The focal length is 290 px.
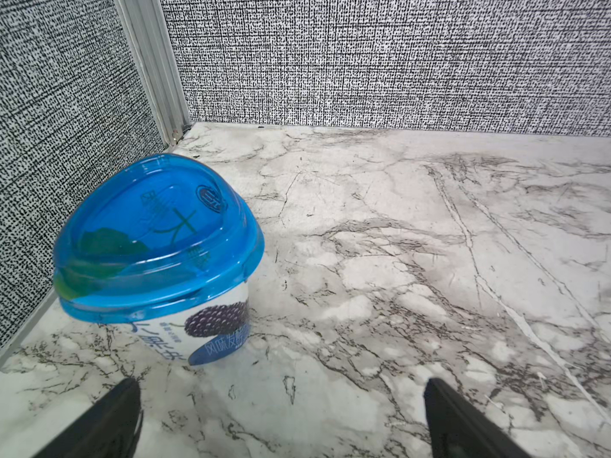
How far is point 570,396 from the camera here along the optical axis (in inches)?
7.36

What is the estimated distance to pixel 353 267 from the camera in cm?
24.4

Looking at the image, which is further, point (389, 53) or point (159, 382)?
point (389, 53)

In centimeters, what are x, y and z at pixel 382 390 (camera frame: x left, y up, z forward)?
(-4.6, -9.2, 18.3)

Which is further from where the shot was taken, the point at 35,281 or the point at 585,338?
the point at 35,281

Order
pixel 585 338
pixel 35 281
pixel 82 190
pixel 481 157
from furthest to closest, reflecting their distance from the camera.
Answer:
pixel 481 157, pixel 82 190, pixel 35 281, pixel 585 338

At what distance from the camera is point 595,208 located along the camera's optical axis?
0.30m

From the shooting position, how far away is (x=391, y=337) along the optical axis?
0.674 ft

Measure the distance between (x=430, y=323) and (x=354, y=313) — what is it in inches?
2.04

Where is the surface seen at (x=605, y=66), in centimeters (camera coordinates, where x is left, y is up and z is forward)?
(-34.8, 18.0, 37.8)

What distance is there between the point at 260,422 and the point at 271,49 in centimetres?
40.5

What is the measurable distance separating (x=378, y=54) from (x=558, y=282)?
30.5 centimetres

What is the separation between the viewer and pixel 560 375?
0.639 ft

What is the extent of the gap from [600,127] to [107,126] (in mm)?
640

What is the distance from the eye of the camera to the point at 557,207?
30.2 centimetres

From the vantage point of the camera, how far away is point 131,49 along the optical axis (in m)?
0.37

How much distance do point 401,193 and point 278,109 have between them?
232mm

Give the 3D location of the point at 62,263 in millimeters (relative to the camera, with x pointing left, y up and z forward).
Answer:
(100, -13, 109)

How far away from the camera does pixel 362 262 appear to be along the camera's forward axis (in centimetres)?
24.8

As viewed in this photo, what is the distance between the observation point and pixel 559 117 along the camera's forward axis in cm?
41.6

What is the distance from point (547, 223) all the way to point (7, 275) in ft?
1.62

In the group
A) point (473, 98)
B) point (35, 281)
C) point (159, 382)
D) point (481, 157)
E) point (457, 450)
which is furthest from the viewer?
point (473, 98)

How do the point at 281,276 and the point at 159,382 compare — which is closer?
the point at 159,382
